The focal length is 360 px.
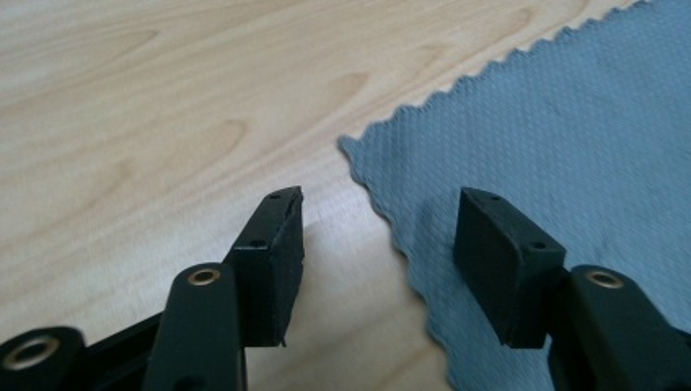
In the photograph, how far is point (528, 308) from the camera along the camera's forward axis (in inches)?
2.73

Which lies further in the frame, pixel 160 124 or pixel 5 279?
pixel 160 124

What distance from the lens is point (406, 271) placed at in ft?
0.351

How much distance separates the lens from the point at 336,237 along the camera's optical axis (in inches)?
4.39

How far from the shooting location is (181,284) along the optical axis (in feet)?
0.211

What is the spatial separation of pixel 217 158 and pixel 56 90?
0.075 meters

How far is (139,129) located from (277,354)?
0.094 m

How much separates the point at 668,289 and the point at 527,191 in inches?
1.88

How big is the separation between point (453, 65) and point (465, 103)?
1.9cm

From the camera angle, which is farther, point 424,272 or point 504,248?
point 424,272

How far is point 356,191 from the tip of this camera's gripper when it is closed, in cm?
1.2

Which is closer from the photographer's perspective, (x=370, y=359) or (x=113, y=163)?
(x=370, y=359)

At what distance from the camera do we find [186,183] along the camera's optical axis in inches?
4.71

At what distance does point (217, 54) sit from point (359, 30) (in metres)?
0.060

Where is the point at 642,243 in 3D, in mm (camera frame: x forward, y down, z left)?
(110, 15, -94)

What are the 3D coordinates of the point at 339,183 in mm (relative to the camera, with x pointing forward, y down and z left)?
(120, -4, 2)

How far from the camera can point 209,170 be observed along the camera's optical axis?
0.122 m

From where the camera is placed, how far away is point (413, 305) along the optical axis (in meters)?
0.103

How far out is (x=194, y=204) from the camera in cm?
11.6

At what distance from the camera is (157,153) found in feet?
0.409

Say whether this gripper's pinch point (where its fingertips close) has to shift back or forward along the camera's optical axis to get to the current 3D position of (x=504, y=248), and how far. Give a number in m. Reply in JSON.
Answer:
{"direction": "back", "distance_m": 0.041}

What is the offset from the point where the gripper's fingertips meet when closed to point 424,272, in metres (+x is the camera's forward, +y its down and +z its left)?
(-0.007, 0.016, -0.014)

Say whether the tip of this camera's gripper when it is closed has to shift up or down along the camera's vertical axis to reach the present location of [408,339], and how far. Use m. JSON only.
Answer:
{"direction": "down", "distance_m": 0.033}

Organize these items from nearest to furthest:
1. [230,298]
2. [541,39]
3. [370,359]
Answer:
[230,298]
[370,359]
[541,39]

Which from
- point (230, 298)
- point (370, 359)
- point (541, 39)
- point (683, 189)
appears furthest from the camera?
point (541, 39)

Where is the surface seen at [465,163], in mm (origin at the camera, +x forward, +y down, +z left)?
(123, -11, -42)
